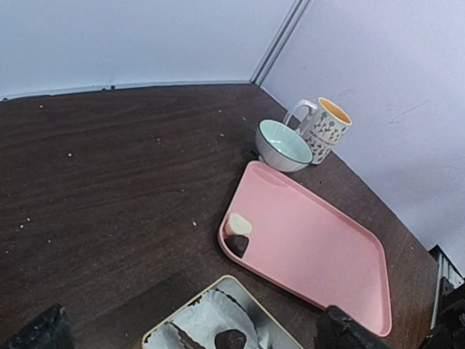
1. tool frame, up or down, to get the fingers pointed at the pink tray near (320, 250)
It's down in the gripper's frame.
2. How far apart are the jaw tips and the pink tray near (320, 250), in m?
That's about 0.388 m.
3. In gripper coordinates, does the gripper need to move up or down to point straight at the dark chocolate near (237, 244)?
Move down.
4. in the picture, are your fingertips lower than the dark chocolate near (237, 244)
Yes.
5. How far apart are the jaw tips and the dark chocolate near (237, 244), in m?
That's about 0.261 m.
